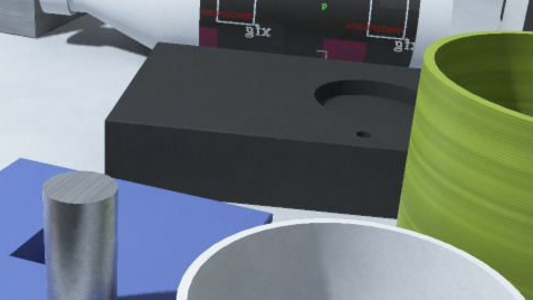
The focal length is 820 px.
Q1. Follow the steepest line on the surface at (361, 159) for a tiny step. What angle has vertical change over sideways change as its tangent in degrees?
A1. 90

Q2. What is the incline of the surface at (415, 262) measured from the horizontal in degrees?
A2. 90

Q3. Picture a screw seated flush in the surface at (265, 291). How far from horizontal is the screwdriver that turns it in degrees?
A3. 2

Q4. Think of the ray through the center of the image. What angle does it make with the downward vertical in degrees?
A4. 66

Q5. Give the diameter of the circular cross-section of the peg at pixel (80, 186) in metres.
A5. 0.016

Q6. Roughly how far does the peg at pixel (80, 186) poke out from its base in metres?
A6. 0.034

